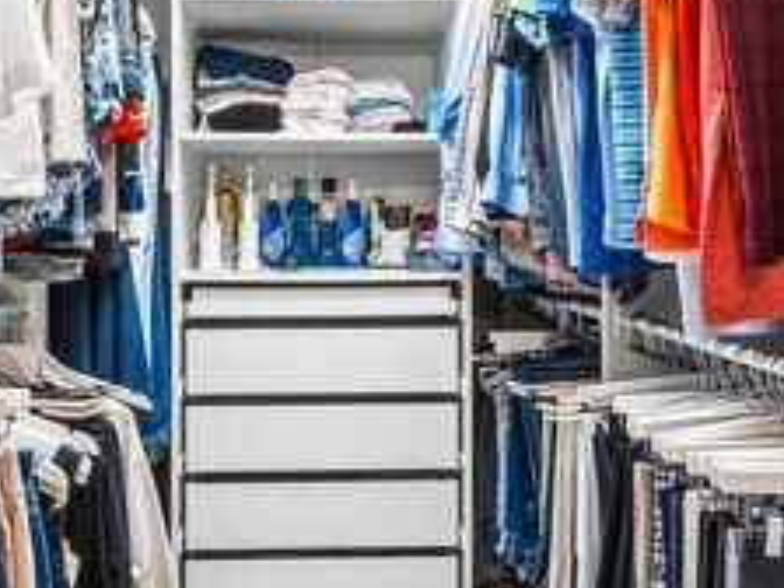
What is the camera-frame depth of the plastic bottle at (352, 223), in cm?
342.4
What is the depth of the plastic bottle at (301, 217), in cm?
344.5
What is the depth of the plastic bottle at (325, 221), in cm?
343.6
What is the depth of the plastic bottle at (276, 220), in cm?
343.9
